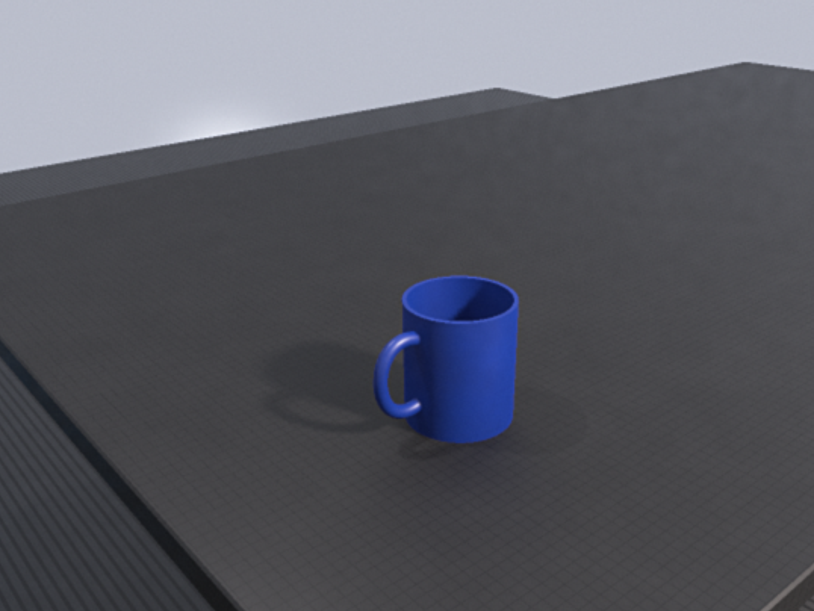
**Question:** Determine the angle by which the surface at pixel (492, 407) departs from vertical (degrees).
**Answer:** Approx. 0°

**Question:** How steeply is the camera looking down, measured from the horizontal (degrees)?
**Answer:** Approx. 24°

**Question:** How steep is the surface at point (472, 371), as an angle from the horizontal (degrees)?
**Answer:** Approx. 90°

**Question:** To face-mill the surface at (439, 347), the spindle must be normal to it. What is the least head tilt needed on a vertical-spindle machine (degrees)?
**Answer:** Approx. 90°

